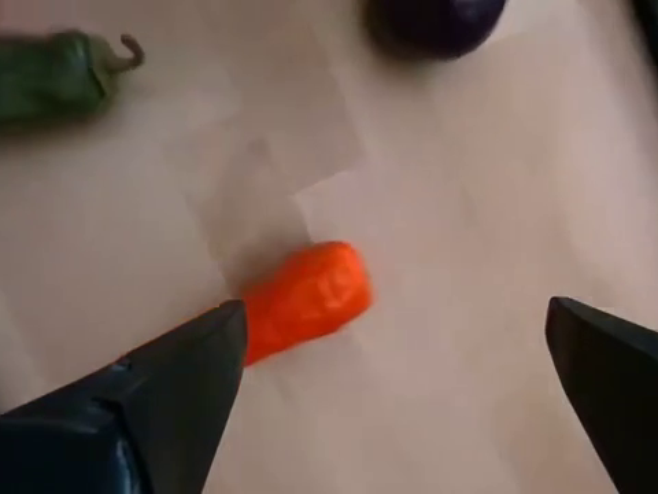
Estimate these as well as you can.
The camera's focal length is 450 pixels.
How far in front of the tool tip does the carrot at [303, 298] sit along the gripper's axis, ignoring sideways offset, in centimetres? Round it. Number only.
8
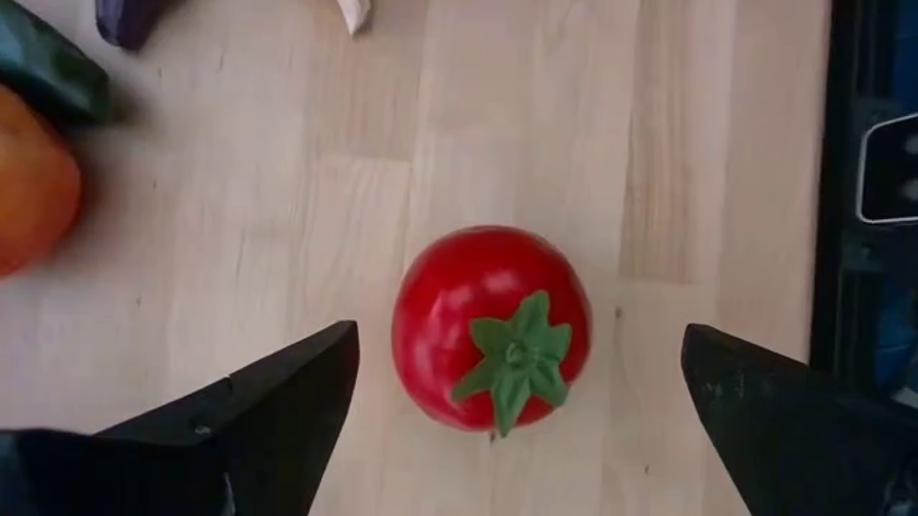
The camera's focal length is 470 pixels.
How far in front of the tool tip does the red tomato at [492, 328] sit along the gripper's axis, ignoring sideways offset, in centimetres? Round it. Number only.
2
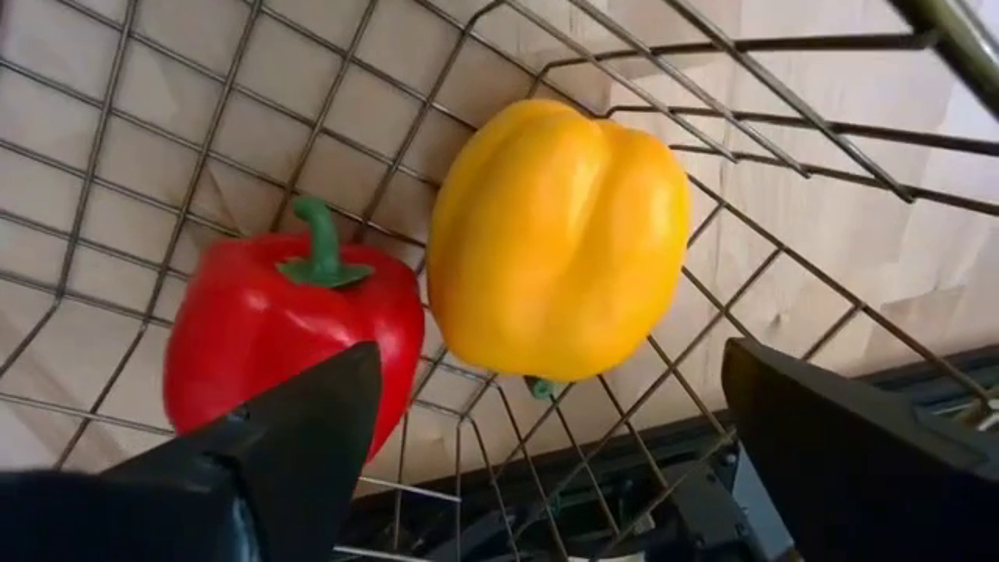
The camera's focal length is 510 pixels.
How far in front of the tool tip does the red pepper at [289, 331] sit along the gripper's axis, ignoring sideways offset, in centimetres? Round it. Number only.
2
